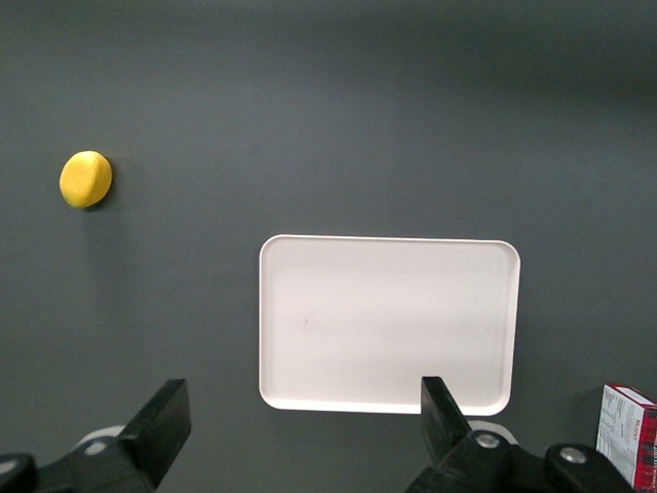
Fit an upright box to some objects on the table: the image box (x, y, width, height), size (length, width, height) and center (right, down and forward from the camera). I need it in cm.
- yellow round object: [60, 151, 52, 57]; [8.3, 6.3, 2.6]; [-35.1, -9.8, 58.3] cm

